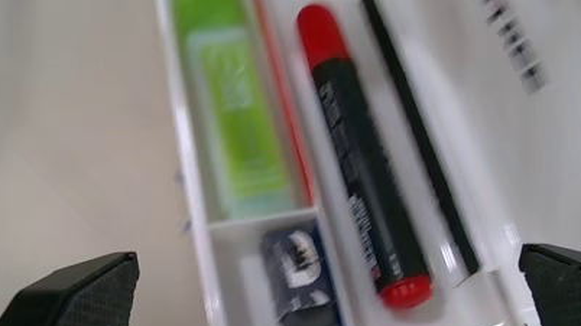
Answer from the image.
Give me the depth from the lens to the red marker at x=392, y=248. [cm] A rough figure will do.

18

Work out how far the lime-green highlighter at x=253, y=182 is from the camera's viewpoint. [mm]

185

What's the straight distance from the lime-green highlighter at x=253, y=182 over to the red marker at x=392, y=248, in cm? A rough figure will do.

5

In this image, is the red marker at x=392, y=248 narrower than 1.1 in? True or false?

True

